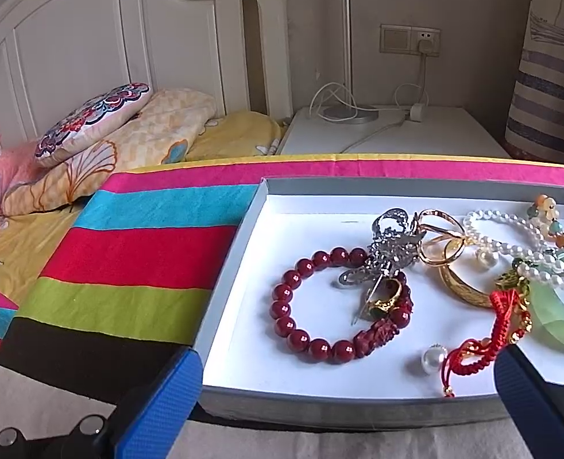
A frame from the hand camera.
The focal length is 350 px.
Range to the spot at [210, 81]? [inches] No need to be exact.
About 39 in.
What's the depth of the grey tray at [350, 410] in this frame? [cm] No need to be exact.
About 12 cm.
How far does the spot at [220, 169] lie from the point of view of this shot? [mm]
About 359 mm.
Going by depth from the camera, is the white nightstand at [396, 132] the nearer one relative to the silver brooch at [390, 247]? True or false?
False.
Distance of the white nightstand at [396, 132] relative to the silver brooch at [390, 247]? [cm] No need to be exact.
About 66 cm.
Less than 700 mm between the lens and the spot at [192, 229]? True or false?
True.
